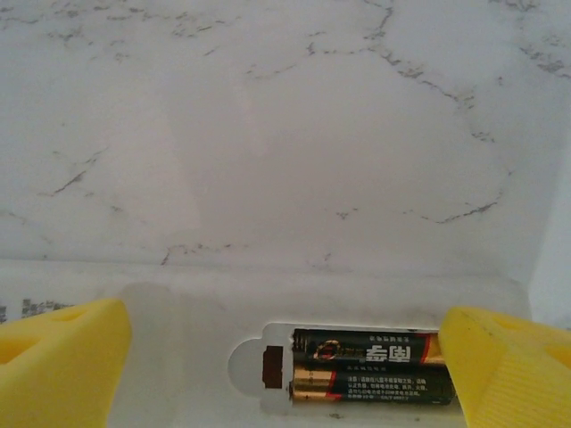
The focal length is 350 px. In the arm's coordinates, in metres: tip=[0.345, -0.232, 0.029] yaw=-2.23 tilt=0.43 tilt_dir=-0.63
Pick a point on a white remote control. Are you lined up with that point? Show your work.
White remote control: at (195, 312)
Where the gripper would land: (287, 321)
Error right in the picture ≈ -0.026 m
Error up in the picture ≈ 0.001 m
Picture right, in the arm's axes = (cos(yaw), sin(yaw)) = (cos(-2.23), sin(-2.23)) = (-0.612, -0.790)
Picture up, in the arm's axes = (-sin(yaw), cos(yaw)) = (0.790, -0.612)
Move = error right * picture right + error up * picture up = -0.026 * (-0.612, -0.790) + 0.001 * (0.790, -0.612) = (0.017, 0.020) m
Goal = tip + move = (0.345, -0.232) + (0.017, 0.020) = (0.362, -0.212) m
Length of the move = sqrt(0.017^2 + 0.020^2) = 0.026 m
Lined up (within 0.02 m)? 0.026 >= 0.02, so no
